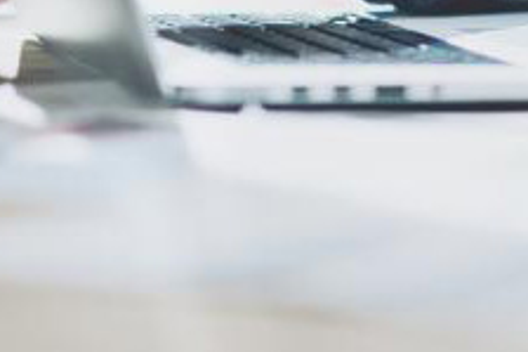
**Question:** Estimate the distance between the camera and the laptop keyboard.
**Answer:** 888 millimetres, roughly.

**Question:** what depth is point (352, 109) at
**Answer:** Maybe 803 millimetres.

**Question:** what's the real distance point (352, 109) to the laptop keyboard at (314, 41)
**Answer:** 90 millimetres

